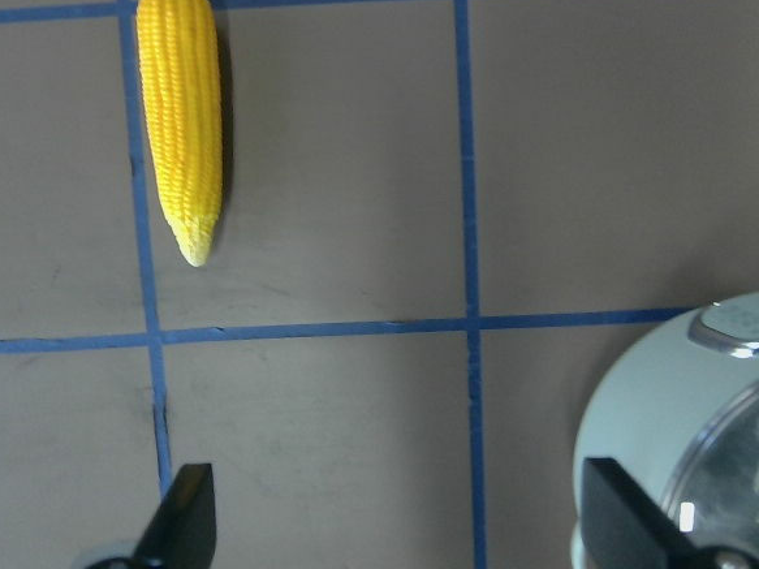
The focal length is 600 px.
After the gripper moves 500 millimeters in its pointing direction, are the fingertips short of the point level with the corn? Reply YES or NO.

NO

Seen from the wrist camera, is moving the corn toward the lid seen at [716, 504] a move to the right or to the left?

right

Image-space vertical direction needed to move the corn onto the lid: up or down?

down

